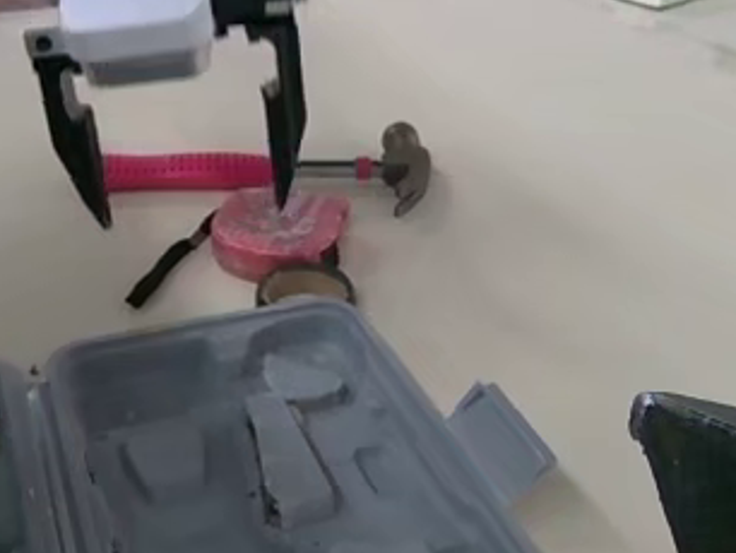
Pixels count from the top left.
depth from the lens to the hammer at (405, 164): 490 mm
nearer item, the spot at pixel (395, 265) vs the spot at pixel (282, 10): the spot at pixel (282, 10)
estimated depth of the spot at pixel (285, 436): 308 mm
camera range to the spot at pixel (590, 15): 794 mm
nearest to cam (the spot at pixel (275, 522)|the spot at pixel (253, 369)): the spot at pixel (275, 522)
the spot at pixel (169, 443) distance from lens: 303 mm
